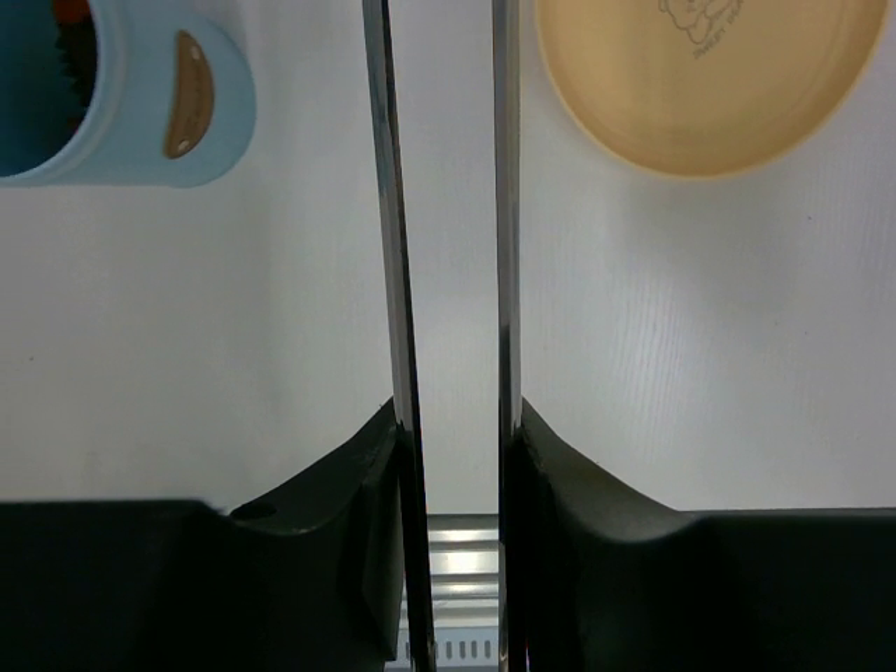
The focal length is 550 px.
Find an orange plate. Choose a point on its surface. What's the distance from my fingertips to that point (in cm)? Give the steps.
Where the fingertips would meet: at (458, 407), depth: about 14.9 cm
Orange plate: at (689, 87), depth: about 32.9 cm
Forward = object depth - fingertip depth = 32.9 - 14.9 = 18.0 cm
Right of the fingertips: about 14.1 cm
Down from the fingertips: about -17.1 cm
Distance = sqrt(forward^2 + right^2 + down^2) = sqrt(18.0^2 + 14.1^2 + (-17.1)^2) = 28.6 cm
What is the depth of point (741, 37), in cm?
32.2
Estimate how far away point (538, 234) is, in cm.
35.8
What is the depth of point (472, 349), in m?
0.38
